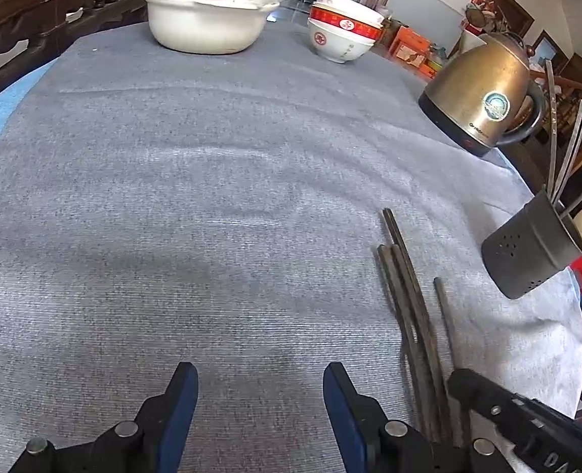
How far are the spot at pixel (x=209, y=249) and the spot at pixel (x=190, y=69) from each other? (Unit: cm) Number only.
25
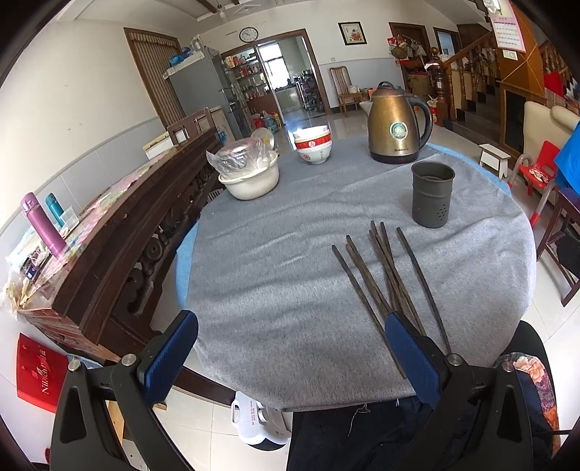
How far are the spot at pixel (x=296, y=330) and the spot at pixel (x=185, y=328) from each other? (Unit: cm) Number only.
21
